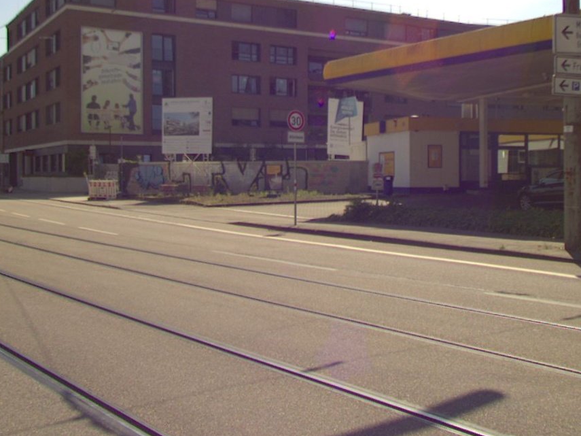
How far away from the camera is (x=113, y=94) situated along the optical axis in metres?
55.4

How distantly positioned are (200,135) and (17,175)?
41734 millimetres

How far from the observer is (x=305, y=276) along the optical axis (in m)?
10.1

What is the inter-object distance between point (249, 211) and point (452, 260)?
17.5 meters

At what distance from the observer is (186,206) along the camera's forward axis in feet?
105

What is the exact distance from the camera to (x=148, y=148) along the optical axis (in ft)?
187

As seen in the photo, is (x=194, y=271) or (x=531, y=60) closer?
(x=194, y=271)

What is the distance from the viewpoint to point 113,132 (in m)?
55.5

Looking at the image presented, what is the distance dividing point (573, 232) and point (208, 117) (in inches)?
977

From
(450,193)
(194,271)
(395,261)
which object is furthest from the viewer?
(450,193)

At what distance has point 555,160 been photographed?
38869mm

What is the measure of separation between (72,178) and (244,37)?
774 inches

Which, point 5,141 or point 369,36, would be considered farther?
point 5,141

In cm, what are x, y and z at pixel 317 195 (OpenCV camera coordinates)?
(133, -107, 3302)

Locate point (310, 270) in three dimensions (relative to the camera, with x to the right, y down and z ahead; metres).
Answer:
(0.31, 0.79, 10.73)

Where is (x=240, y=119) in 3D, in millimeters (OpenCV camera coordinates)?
(-4501, -8693, 60922)

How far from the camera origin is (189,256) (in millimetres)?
12674

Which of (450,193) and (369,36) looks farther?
(369,36)

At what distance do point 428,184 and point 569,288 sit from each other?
22873mm

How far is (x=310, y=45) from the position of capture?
63.8 meters

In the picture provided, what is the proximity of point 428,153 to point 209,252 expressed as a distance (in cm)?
1979

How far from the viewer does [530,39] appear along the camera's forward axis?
1866 cm

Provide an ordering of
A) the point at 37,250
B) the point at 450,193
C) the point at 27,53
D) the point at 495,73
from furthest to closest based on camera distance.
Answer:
the point at 27,53, the point at 450,193, the point at 495,73, the point at 37,250
